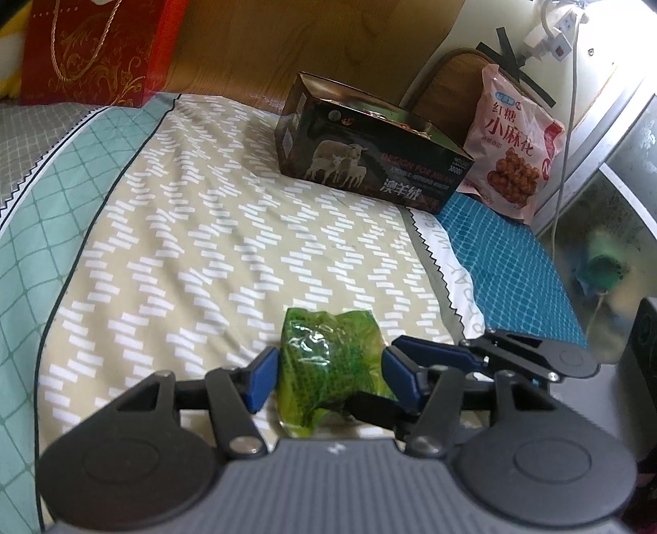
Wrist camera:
Question: In this picture, how far from the camera is point (465, 116)? I need it in mm.
Answer: Approx. 419 millimetres.

Question: Out of the dark open-topped box near (369, 160) and the pink snack bag near (513, 139), which is closer in?
Answer: The dark open-topped box.

Question: Which is nearer in depth, point (227, 164) or the patterned bedspread near (205, 255)?
Answer: The patterned bedspread near (205, 255).

Question: Is the crinkled green snack packet near (328, 362) out past 240 millimetres from the camera?
Answer: No.

Question: distance camera point (228, 348)
I need it in mm.
Answer: Approx. 146 millimetres.

Question: what is distance of point (495, 306) to the camera
I need it in mm.
Answer: Approx. 278 millimetres.

